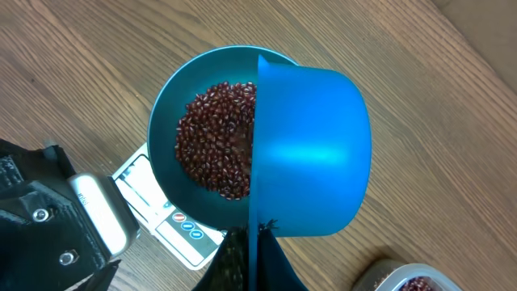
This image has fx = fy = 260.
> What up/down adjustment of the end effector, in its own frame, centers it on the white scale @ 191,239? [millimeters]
Down by 161 millimeters.
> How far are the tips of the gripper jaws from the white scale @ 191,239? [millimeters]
242 millimeters.
